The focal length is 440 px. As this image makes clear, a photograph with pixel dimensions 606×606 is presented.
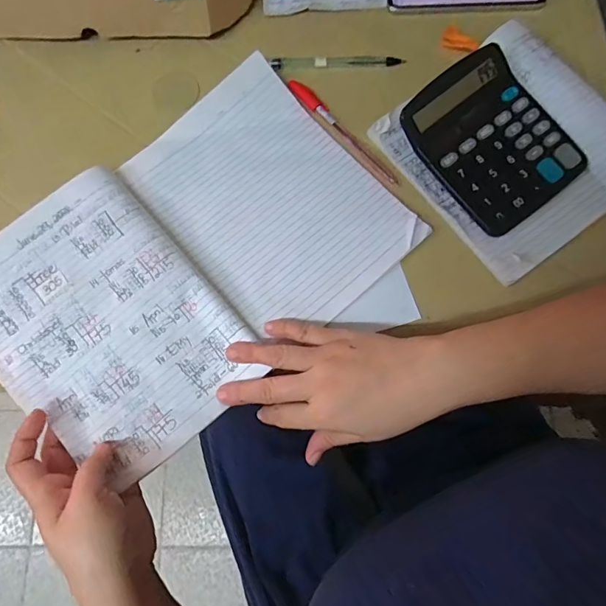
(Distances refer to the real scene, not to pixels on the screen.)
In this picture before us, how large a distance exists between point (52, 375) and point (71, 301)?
0.064 metres

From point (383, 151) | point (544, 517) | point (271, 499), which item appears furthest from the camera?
point (271, 499)

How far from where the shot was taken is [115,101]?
45.2 centimetres

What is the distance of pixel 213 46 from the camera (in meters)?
0.455

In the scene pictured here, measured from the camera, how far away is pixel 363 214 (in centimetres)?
41.2

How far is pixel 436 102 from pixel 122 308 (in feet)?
1.074

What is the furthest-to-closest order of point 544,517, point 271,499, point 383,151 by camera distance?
point 271,499, point 383,151, point 544,517

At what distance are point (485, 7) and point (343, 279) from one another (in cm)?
32.4

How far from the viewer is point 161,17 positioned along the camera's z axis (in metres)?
0.441

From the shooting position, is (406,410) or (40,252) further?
(40,252)

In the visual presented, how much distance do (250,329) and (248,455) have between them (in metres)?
0.235

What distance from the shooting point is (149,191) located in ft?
1.361

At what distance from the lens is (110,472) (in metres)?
0.342

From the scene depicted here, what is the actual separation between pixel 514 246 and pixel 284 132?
237 mm

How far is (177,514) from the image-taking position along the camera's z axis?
98.8 centimetres

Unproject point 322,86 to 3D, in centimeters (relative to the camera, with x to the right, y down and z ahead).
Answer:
(2.0, -22.1, 44.4)

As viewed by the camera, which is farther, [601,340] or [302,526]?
[302,526]

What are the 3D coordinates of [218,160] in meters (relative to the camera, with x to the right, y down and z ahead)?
(-0.082, -0.138, 0.420)

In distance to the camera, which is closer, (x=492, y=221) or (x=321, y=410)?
(x=321, y=410)

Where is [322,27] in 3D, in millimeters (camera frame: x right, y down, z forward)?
(20, -295, 466)

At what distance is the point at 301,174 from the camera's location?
16.60 inches

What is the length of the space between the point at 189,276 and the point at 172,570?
857 mm

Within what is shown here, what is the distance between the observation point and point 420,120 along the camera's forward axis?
389mm
